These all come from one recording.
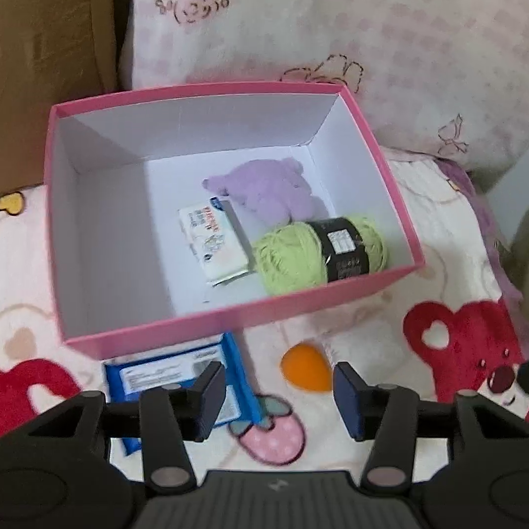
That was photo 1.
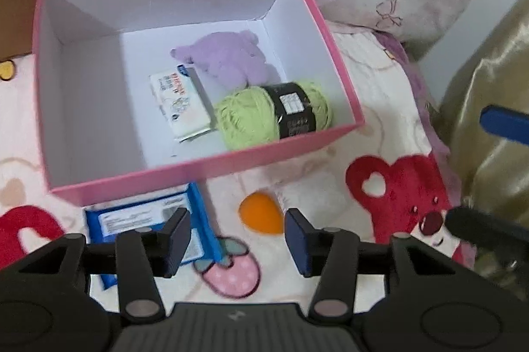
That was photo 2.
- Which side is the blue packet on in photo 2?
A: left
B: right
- A
